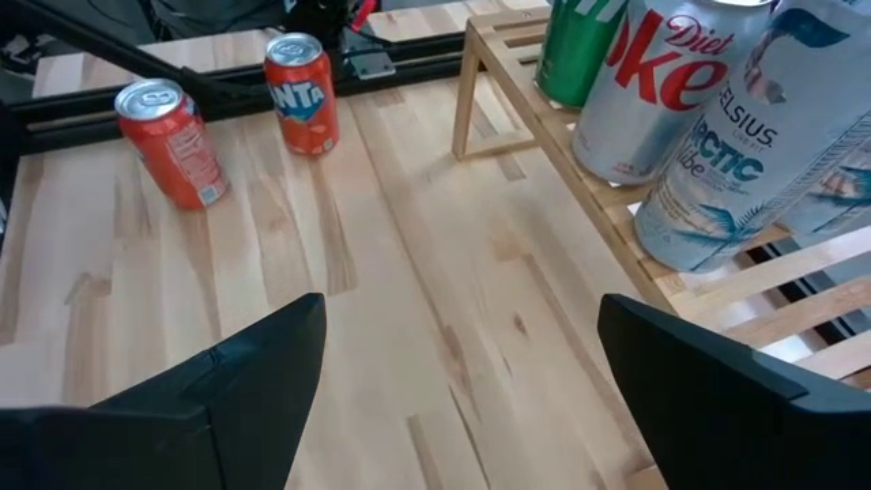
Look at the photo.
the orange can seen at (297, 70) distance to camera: 42.1 centimeters
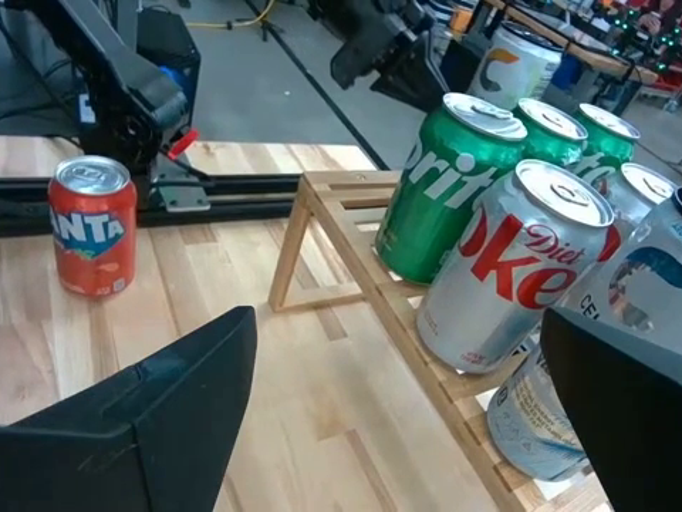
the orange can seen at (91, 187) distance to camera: 36.7 centimeters
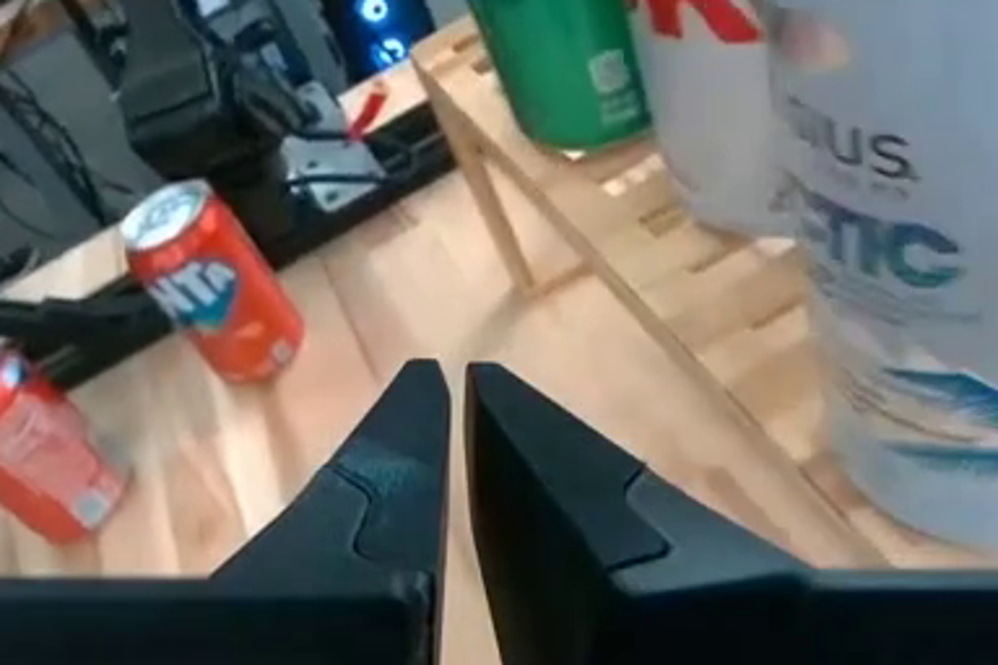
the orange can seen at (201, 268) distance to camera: 46.6 centimeters
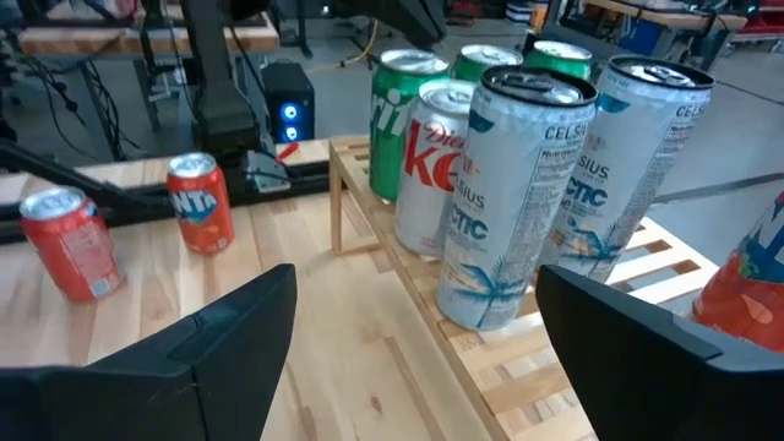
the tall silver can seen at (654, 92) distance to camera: 20.5 centimeters
